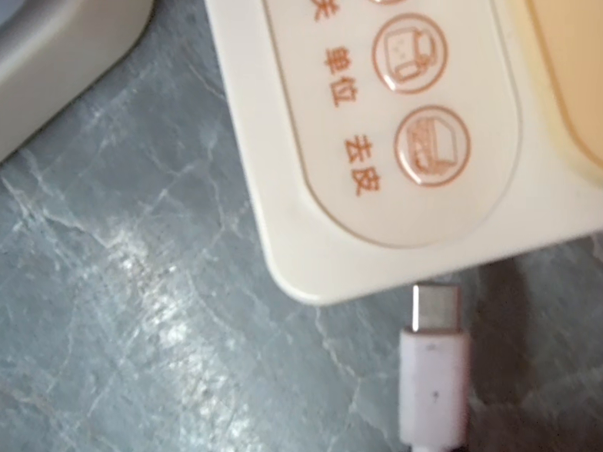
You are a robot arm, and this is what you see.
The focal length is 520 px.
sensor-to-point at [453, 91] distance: 3 inches
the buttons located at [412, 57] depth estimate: 3 inches
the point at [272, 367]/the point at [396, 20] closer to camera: the point at [396, 20]
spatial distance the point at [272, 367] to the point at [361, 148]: 2 inches
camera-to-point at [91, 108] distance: 5 inches
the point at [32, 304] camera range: 5 inches
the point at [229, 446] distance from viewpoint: 5 inches
